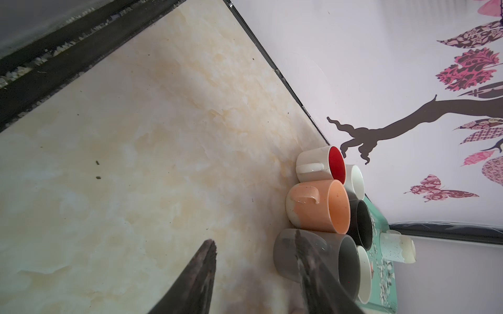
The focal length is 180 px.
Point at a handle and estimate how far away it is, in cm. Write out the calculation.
Position in the image: (315, 167)
Opposite edges: (295, 169), (324, 166)
Apparent span = √((324 − 295)² + (169 − 166)²) = 29 px
True span ≈ 5.6 cm
Depth = focal length × true span ÷ apparent span = 180 × 5.6 ÷ 29 = 34.8 cm
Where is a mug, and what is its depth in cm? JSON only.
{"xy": [317, 202], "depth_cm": 28.7}
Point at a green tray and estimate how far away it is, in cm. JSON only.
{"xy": [383, 301], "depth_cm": 59.8}
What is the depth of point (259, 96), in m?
0.37
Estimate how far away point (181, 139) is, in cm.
23.6
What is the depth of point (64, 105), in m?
0.17
